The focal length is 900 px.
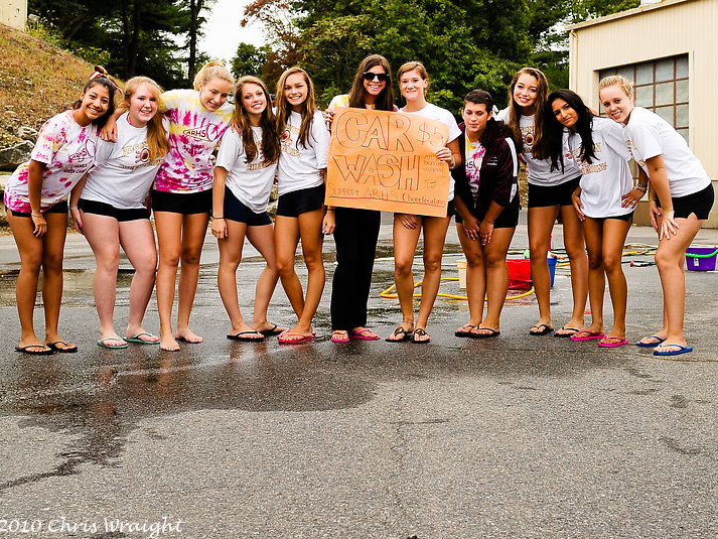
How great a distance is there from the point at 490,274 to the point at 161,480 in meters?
4.01

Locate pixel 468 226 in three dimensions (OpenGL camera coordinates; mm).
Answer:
(845, 333, -6926)

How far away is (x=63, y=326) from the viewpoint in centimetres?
769

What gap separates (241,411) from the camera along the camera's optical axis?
15.3 ft

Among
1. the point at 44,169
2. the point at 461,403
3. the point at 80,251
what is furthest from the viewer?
the point at 80,251

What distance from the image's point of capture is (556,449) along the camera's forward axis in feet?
13.0

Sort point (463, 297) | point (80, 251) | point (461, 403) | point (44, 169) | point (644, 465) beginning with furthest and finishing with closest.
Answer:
point (80, 251) > point (463, 297) > point (44, 169) > point (461, 403) > point (644, 465)

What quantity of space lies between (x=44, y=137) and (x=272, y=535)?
399cm

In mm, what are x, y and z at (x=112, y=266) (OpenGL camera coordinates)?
(-1806, 22, -6581)

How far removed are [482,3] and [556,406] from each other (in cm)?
4576

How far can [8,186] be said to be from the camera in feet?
20.6

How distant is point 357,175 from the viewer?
264 inches

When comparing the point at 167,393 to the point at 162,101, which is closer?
the point at 167,393

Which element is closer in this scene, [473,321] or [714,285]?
[473,321]

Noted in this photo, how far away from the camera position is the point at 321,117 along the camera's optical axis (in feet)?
22.0

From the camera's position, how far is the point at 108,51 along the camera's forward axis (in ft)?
159

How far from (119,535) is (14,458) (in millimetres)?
1058

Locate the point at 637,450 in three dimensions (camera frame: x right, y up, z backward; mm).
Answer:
(1222, -794, -3942)

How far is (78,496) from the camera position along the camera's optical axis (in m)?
3.37

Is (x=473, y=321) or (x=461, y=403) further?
(x=473, y=321)

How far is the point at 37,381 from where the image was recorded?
544 cm

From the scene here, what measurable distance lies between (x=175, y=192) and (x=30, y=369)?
164 cm

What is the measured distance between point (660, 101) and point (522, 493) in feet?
96.5
